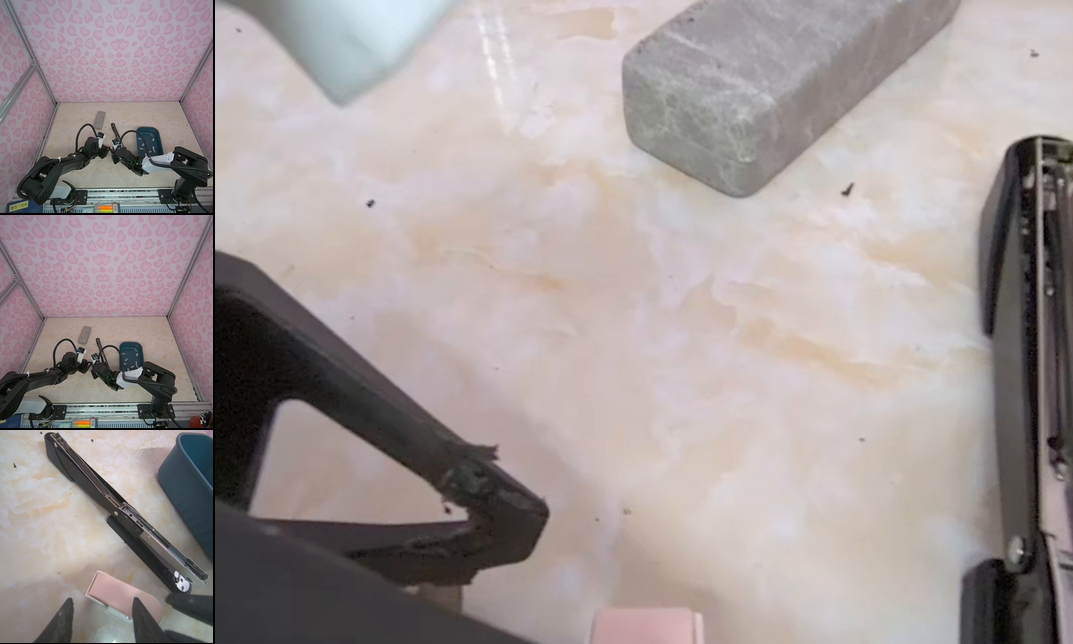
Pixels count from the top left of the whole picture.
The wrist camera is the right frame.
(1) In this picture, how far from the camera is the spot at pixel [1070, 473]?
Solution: 16.2 centimetres
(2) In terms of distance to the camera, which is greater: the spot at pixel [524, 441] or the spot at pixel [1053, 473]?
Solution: The spot at pixel [524, 441]
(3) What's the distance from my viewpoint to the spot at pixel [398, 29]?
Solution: 6.4 centimetres
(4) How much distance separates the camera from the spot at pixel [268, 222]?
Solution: 28.6 centimetres
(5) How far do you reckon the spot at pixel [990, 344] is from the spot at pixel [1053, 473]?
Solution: 6.5 centimetres
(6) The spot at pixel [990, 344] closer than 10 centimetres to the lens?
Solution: No
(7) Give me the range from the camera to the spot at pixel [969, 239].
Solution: 25.2 centimetres
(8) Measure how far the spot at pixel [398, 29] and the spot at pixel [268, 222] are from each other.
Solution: 26.1 centimetres
